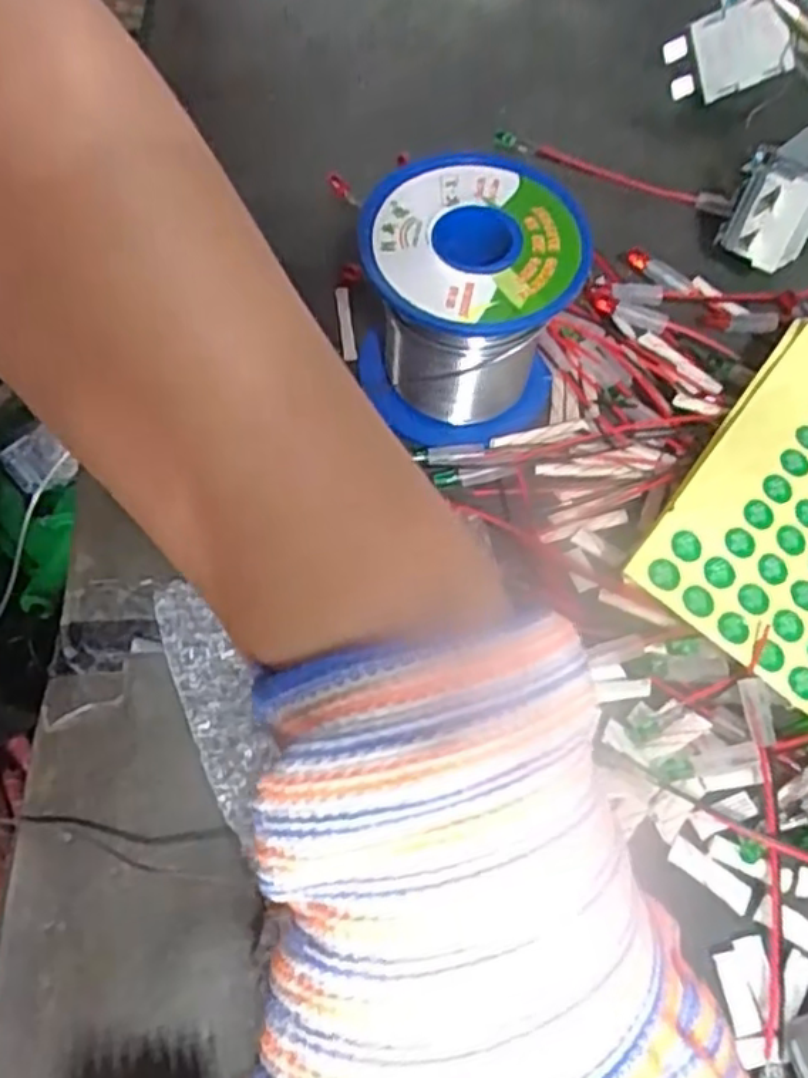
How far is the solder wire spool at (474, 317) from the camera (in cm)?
26.5
